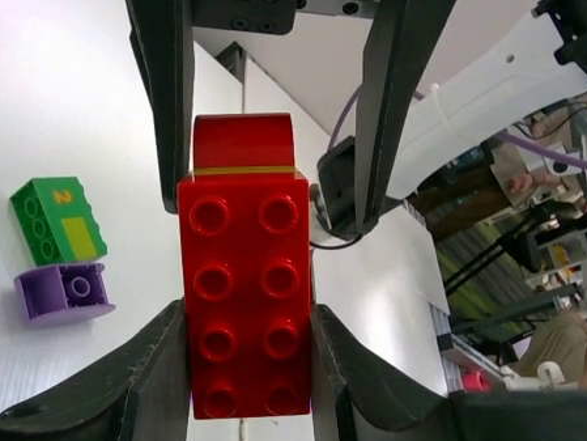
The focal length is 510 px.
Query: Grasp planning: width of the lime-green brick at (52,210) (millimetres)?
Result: 49mm.
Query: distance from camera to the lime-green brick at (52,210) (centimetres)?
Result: 35.4cm.
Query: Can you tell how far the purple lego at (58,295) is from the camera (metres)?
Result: 0.320m.
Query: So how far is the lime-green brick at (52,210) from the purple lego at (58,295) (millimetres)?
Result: 68mm.
